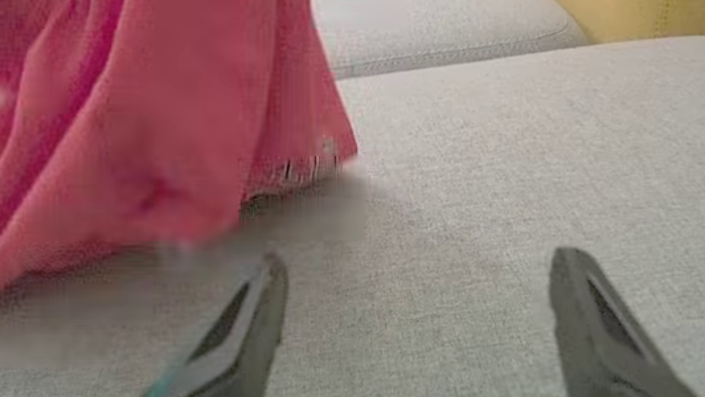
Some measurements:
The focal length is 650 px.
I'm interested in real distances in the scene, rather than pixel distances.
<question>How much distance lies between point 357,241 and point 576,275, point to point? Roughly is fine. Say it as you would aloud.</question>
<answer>Eight inches.</answer>
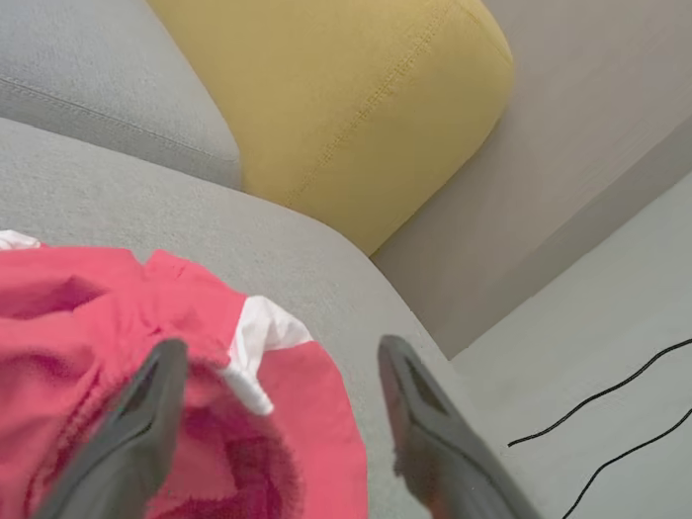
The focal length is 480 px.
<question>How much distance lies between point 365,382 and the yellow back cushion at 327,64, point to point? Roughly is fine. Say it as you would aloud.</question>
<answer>Seventeen inches.</answer>
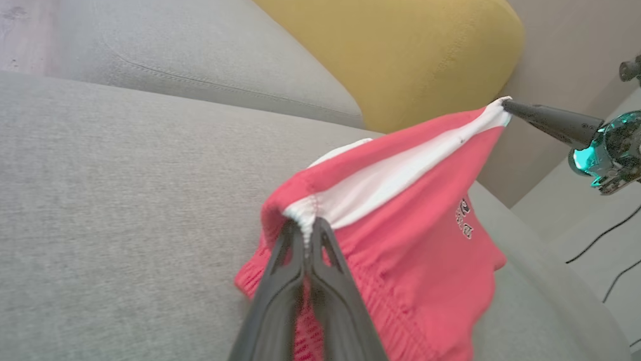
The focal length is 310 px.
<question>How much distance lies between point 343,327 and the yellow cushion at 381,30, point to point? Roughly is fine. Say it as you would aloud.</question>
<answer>Thirty-three inches.</answer>
